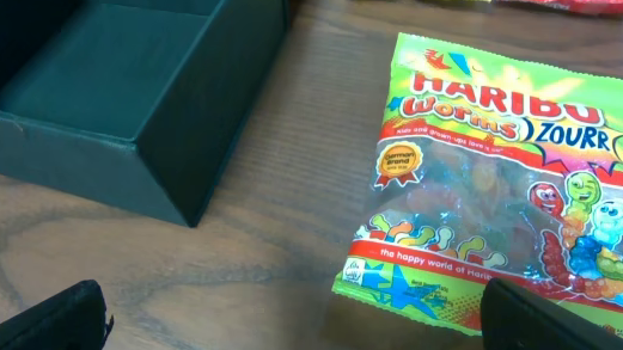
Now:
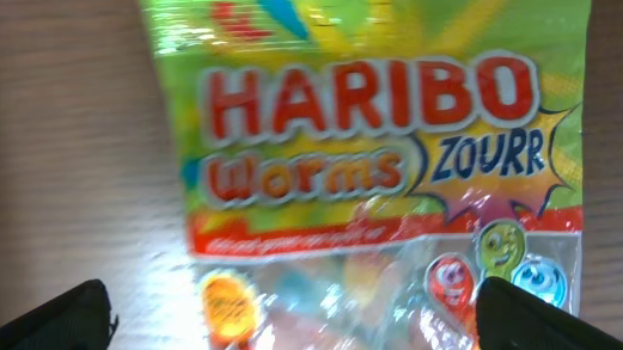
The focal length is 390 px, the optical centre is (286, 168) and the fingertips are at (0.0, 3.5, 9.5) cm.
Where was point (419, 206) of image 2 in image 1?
[526, 146]
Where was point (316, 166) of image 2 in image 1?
[467, 111]
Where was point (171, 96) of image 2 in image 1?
[393, 78]
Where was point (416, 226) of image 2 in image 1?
[524, 157]
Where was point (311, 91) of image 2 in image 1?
[469, 86]
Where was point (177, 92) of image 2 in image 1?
[397, 77]
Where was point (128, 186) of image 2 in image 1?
[348, 113]
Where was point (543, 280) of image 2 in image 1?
[617, 213]
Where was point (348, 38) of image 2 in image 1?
[490, 79]
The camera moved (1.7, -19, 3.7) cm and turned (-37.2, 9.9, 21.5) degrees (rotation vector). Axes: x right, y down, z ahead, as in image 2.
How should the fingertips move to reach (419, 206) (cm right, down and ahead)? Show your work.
Match in image 1: (526, 146)
Lens distortion: small
With the camera's turn undone = (526, 146) rotated by (37.2, -9.9, -21.5) degrees = (425, -254)
Disparity in y = -254 - 206 = -460 px
Pixels from centre = -254 - 168 = -422 px
Depth = (focal length * move down - pixels from centre * move ahead) / disparity = (390 * (-19) - (-422) * 3.7) / (-460) = (-7410 - (-1561.4)) / (-460) = -5848.6 / (-460) = 12.7 cm
Right of the camera = (x - centre x) * depth / focal length = (419 - 286) * 12.7 / 390 = 4.3 cm
Down from the camera = (y - centre y) * depth / focal length = (206 - 168) * 12.7 / 390 = 1.2 cm
From the fingertips = (right, down, depth) - fingertips = (4.3, 1.2, 12.7) - (0.0, 3.5, 9.5) = (4.3, -2.3, 3.2) cm
Is that point where the fingertips would close? no
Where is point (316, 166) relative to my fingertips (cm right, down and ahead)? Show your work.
Match in image 1: (467, 111)
Lens distortion: small
With the camera's turn undone = (467, 111) rotated by (37.2, -9.9, -21.5) degrees = (347, -294)
Disparity in y = -294 - 166 = -460 px
Pixels from centre = -294 - 168 = -462 px
Depth = (focal length * move down - pixels from centre * move ahead) / disparity = (390 * (-19) - (-462) * 3.7) / (-460) = (-7410 - (-1709.4)) / (-460) = -5700.6 / (-460) = 12.4 cm
Right of the camera = (x - centre x) * depth / focal length = (316 - 286) * 12.4 / 390 = 1.0 cm
Down from the camera = (y - centre y) * depth / focal length = (166 - 168) * 12.4 / 390 = -0.1 cm
From the fingertips = (right, down, depth) - fingertips = (1.0, -0.1, 12.4) - (0.0, 3.5, 9.5) = (1.0, -3.6, 2.9) cm
Is that point where the fingertips would close? no
